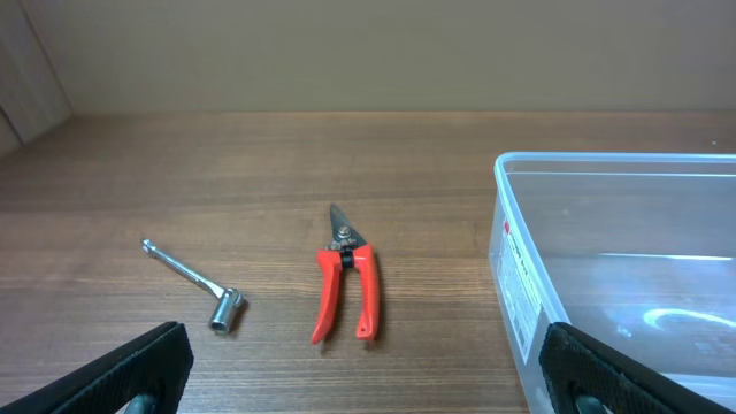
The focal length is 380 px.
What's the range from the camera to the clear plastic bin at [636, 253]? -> 333 mm.
